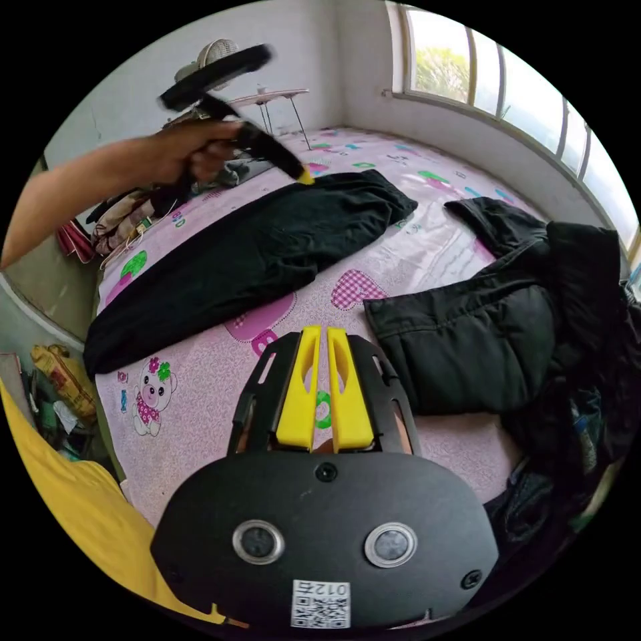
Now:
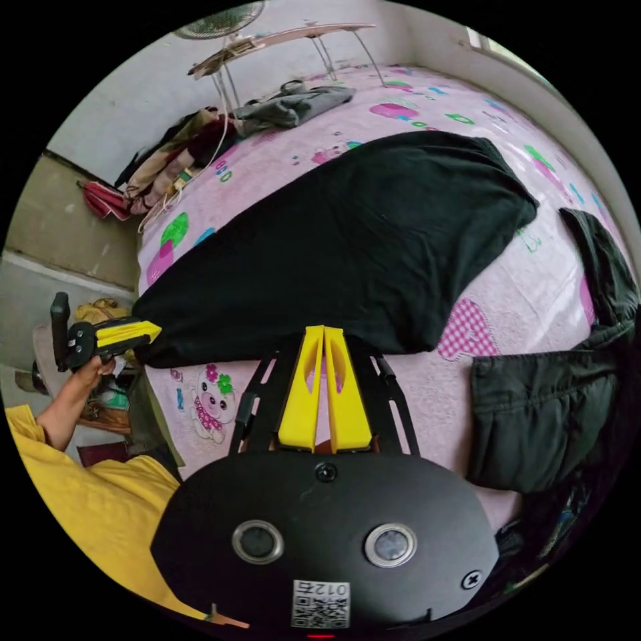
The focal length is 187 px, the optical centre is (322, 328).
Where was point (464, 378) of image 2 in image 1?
[362, 319]
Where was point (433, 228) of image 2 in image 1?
[321, 232]
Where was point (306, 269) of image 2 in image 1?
[232, 271]
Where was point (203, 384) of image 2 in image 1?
[146, 377]
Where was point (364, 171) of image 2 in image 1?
[276, 208]
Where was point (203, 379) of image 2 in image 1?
[146, 373]
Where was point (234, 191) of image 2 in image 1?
[185, 232]
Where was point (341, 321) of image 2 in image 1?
[256, 296]
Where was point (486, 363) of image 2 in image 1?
[377, 303]
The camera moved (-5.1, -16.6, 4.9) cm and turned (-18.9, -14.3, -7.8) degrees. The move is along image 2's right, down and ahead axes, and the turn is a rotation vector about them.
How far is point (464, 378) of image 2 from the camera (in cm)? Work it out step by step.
Match in image 1: (362, 319)
Lens distortion: too large to triangulate
Depth by eye ≈ 21.5 cm
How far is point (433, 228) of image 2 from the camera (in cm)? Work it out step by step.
Match in image 1: (321, 232)
Lens distortion: too large to triangulate
Depth by eye ≈ 23.9 cm
